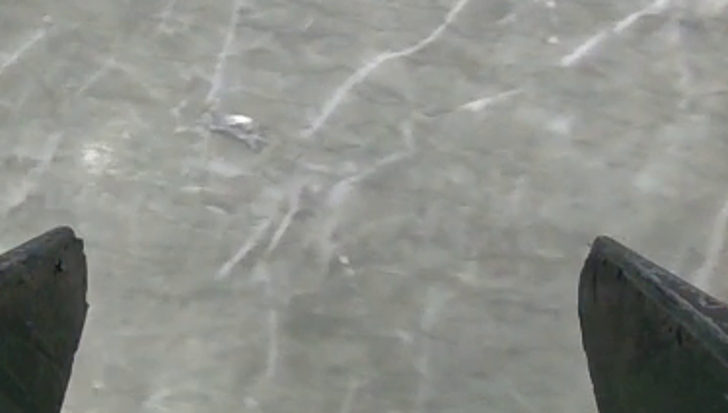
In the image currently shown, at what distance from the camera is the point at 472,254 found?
278 millimetres

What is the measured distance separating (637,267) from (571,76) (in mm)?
199

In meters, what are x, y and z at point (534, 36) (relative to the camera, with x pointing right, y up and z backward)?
(0.064, 0.064, -0.313)

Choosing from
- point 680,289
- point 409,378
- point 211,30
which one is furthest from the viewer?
point 211,30

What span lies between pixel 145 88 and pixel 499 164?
12.3 cm

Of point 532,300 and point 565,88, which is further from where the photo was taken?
point 565,88

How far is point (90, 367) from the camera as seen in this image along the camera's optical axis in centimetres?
24.3

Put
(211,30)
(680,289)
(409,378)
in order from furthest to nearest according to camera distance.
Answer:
(211,30)
(409,378)
(680,289)

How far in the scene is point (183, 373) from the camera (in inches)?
9.75

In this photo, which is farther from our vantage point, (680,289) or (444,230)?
(444,230)

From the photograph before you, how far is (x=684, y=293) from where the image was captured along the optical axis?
0.374ft

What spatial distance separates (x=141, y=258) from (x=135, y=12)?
87 millimetres

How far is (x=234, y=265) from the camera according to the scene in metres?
0.261

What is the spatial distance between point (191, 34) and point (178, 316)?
0.320ft

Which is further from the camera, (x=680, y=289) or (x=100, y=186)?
(x=100, y=186)

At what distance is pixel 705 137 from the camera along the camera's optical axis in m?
0.313

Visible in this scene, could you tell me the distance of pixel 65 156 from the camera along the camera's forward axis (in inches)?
10.35

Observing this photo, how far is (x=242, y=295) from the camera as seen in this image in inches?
10.18

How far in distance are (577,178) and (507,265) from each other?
44 millimetres

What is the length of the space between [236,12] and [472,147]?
0.312ft

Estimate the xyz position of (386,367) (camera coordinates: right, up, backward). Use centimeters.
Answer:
(0.7, -4.9, -26.0)

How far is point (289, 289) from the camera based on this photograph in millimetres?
262

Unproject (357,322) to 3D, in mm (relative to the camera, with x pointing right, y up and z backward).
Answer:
(-2, -35, -263)
